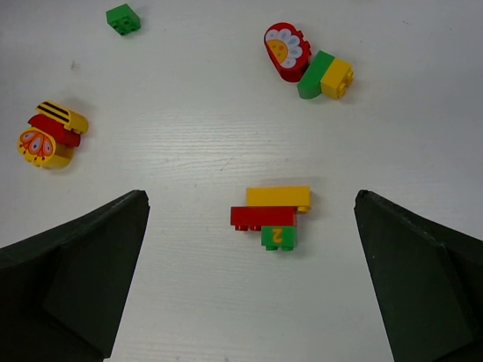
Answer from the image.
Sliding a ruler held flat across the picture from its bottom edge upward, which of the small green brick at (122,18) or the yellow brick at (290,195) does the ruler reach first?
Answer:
The yellow brick
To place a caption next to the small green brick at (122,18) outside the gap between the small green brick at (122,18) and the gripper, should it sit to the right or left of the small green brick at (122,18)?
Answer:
Left
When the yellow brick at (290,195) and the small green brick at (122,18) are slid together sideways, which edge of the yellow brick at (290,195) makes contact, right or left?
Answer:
Left
